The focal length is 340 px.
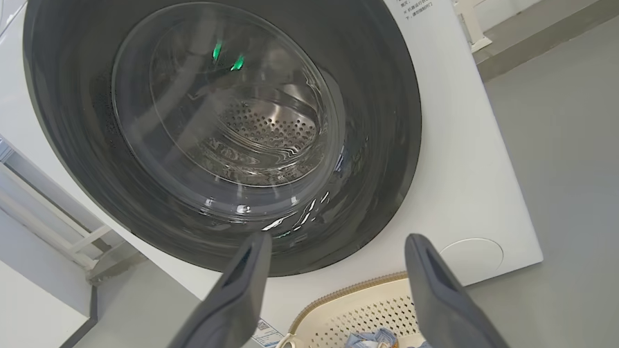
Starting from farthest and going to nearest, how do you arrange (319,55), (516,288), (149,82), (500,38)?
(500,38) > (516,288) > (149,82) > (319,55)

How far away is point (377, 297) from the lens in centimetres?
55.7

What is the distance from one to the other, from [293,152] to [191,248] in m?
0.210

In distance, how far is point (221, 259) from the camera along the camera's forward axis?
0.527 metres

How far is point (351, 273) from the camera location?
0.568 meters

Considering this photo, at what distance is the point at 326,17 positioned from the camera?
1.081ft

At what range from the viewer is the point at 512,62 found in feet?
3.424

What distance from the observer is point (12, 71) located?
422 mm

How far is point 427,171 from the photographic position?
0.444 metres

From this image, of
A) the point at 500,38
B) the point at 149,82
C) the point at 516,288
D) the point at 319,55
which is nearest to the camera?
the point at 319,55

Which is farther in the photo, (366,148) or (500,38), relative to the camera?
(500,38)

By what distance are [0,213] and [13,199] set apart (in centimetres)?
8.2

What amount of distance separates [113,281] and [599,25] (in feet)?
6.712

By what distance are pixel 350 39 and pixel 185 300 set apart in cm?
100.9

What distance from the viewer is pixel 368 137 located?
0.400m

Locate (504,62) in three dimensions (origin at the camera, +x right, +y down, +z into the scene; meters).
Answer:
(0.599, -0.344, 1.045)

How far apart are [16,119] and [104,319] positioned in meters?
1.151

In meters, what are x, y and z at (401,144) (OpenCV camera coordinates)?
(0.102, -0.034, 0.383)

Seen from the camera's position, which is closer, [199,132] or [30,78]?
[30,78]

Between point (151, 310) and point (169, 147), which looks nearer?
point (169, 147)

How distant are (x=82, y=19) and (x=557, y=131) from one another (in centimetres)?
86.7

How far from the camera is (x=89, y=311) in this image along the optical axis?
1466mm

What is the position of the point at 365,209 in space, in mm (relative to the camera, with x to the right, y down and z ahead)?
(72, 45, 444)
